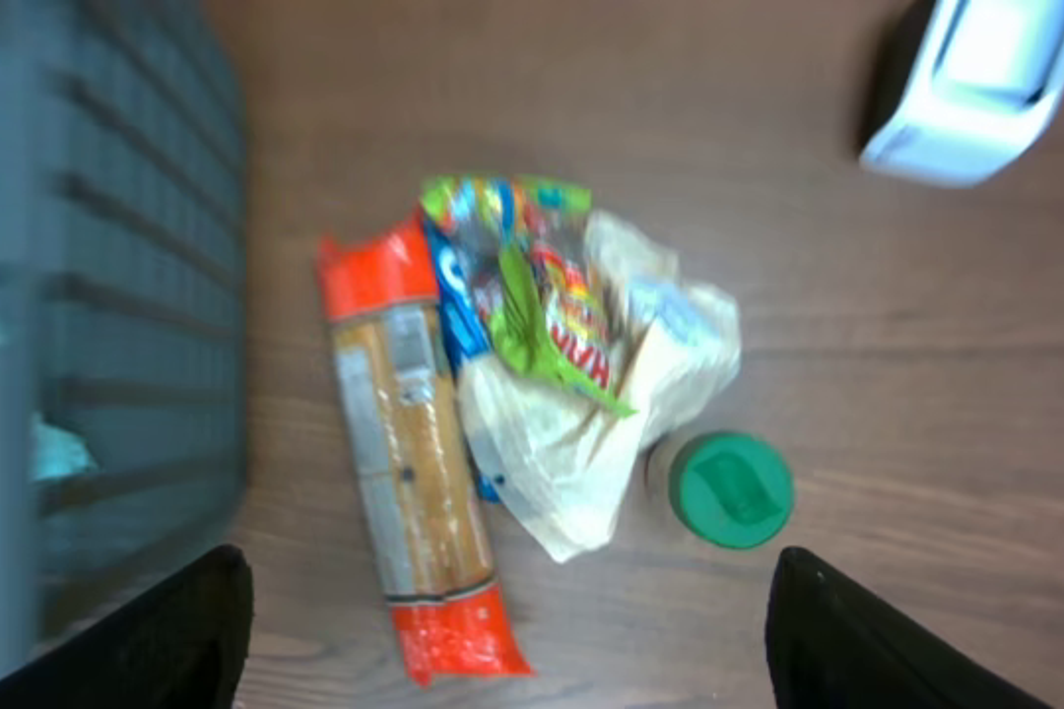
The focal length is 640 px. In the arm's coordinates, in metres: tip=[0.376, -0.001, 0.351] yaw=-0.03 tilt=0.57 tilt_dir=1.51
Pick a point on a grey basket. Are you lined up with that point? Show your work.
Grey basket: pixel (58, 111)
Where the gripper would land: (487, 464)
Offset right in the picture ≈ -0.149 m
Offset up in the picture ≈ 0.128 m
Picture right, in the arm's axes = (cos(yaw), sin(yaw)) = (cos(-0.03), sin(-0.03)) = (1.000, -0.030)
Picture up, in the arm's axes = (-sin(yaw), cos(yaw)) = (0.030, 1.000)
Move = offset right × picture right + offset up × picture up = -0.149 × (1.000, -0.030) + 0.128 × (0.030, 1.000) = (-0.145, 0.132) m
New position = tip + move = (0.376, -0.001) + (-0.145, 0.132) = (0.231, 0.131) m
Length of the move = √((-0.145)² + 0.132²) = 0.196 m
Lined up (within 0.02 m)? 0.196 ≥ 0.02, so no
